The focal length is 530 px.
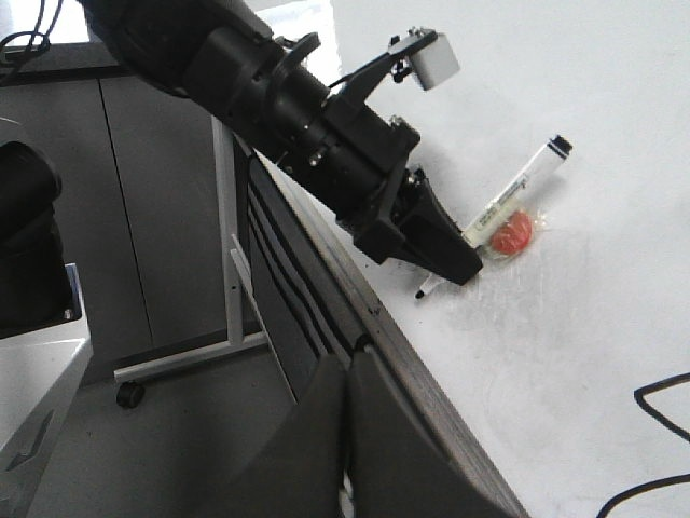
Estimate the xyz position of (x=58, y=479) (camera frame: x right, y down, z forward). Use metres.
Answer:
(-0.638, 0.508, 1.168)

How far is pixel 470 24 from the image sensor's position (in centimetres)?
44.5

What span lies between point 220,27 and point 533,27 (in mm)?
239

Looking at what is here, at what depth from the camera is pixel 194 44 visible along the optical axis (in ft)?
0.938

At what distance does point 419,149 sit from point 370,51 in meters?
0.155

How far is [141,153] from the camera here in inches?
38.18

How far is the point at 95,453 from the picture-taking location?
1203 millimetres

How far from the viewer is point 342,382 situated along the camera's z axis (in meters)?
0.104

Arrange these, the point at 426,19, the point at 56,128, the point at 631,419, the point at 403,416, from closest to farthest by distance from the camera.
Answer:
1. the point at 403,416
2. the point at 631,419
3. the point at 426,19
4. the point at 56,128

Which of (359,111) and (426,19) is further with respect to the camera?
(426,19)

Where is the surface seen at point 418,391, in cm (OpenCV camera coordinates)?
(4.6, 9.5, 35.0)

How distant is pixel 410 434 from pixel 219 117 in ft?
0.861

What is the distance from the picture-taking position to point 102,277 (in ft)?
3.627

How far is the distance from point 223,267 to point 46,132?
0.435m

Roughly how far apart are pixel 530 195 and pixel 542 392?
0.411 ft

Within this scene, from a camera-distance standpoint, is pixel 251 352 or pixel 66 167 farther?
pixel 251 352

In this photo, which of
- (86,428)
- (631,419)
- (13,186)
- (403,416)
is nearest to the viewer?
(403,416)

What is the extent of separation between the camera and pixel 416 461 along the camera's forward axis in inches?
3.02

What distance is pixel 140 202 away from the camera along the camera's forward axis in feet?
3.374

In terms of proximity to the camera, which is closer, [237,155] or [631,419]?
[631,419]

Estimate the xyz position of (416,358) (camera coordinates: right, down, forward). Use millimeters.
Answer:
(47, 77, 366)

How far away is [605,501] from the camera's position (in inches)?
10.38

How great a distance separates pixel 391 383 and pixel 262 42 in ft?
0.787
